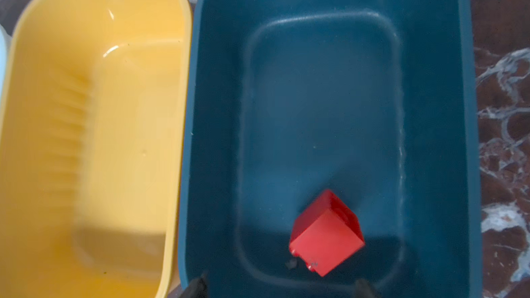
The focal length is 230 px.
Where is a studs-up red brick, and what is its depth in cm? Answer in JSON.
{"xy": [327, 238], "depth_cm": 14.8}
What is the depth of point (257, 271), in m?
0.189
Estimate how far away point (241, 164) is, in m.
0.202
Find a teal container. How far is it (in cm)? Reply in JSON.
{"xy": [331, 96], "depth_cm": 19.4}
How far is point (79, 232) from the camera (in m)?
0.227
